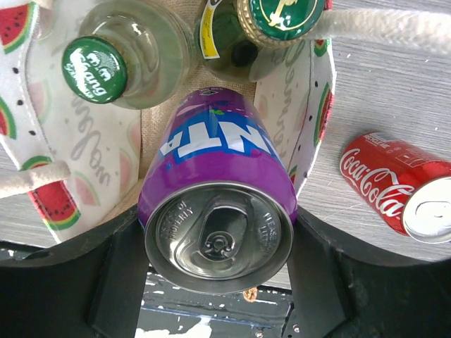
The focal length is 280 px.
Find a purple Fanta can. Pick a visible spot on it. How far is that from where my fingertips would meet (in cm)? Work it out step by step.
Where the fingertips would meet: at (217, 205), depth ≈ 14.9 cm
Purple Fanta can: at (216, 203), depth ≈ 9.1 cm
Forward = object depth - fingertip depth = 9.1 - 14.9 = -5.8 cm
Right of the fingertips ≈ 0.1 cm
Down from the fingertips ≈ -0.7 cm
Total distance = sqrt(forward^2 + right^2 + down^2) = sqrt((-5.8)^2 + 0.1^2 + (-0.7)^2) = 5.8 cm
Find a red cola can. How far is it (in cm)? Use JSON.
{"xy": [399, 179], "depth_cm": 20.3}
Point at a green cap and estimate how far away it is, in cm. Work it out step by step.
Location: (94, 70)
Edge pixels: (94, 36), (94, 102)
Size in the image = 102 - 36 = 66 px
Actual size ≈ 2.6 cm
Distance = focal length * actual size / size in the image = 280 * 2.6 / 66 = 11.0 cm
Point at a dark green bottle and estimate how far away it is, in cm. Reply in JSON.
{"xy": [263, 26], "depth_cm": 9.1}
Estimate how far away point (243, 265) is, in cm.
10.4
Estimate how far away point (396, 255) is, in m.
0.076
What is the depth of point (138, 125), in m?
0.290
